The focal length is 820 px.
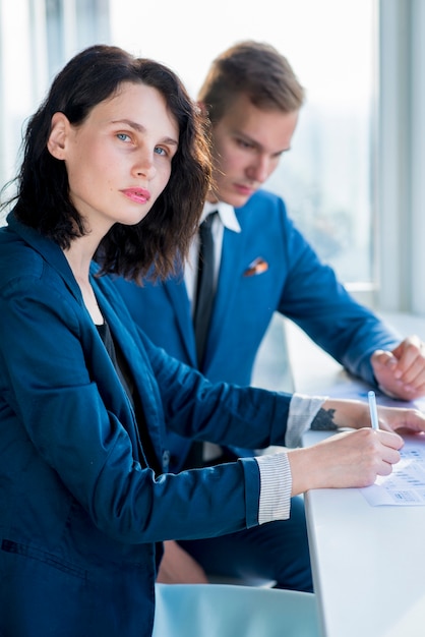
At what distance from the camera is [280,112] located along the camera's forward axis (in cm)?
178

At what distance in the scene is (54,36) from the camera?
2.96 m

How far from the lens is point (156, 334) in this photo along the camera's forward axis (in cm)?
180

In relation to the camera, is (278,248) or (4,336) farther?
(278,248)

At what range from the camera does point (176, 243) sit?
1469mm

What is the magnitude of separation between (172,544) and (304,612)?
47 centimetres

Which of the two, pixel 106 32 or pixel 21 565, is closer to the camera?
pixel 21 565

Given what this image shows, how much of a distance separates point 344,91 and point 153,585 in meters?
1.92

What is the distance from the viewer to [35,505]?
107cm

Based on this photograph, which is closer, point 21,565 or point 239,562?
point 21,565

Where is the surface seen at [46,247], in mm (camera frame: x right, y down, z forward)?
(-227, -96, 1121)

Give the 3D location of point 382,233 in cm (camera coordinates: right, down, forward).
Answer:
(54, -27, 263)

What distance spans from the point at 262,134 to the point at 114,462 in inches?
39.1

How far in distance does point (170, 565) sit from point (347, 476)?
2.07 feet

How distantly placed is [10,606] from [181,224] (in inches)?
27.2

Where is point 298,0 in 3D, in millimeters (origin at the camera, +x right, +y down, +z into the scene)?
(274, -1013, 2623)

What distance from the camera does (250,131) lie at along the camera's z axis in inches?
70.0

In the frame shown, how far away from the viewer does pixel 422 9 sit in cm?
243

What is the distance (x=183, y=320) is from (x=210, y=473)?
79cm

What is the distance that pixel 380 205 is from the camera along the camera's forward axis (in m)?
2.61

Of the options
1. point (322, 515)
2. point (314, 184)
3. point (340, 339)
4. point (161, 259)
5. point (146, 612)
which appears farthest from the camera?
point (314, 184)

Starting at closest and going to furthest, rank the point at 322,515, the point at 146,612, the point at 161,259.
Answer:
1. the point at 322,515
2. the point at 146,612
3. the point at 161,259

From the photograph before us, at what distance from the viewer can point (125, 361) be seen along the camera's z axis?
1.30 meters
